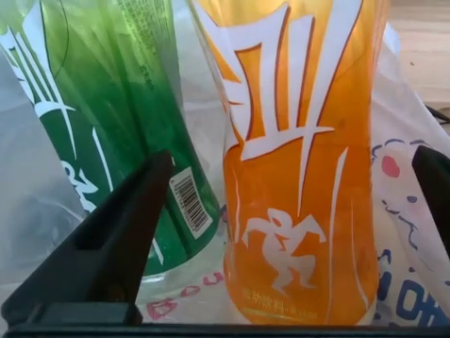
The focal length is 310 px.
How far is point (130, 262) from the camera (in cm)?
8.6
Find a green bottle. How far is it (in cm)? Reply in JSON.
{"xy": [90, 50], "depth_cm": 10.6}
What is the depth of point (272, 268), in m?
0.107
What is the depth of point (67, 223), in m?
0.198
